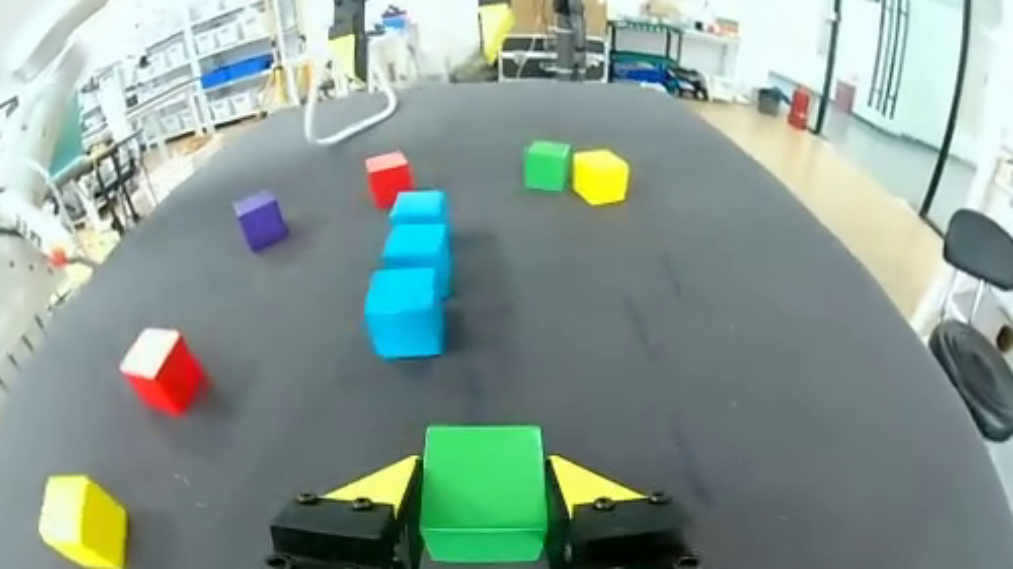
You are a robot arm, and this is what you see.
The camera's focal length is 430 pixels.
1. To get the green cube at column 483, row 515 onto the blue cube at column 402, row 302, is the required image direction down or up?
up
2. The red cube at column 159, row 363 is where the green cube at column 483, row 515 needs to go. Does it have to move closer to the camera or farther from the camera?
farther
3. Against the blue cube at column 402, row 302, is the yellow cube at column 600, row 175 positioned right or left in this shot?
right
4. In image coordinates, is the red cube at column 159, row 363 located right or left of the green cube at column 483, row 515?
left
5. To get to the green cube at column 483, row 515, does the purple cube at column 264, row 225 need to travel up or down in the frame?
down
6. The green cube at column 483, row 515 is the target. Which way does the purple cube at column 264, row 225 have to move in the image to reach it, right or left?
right
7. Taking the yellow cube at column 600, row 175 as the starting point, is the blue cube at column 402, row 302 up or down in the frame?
down
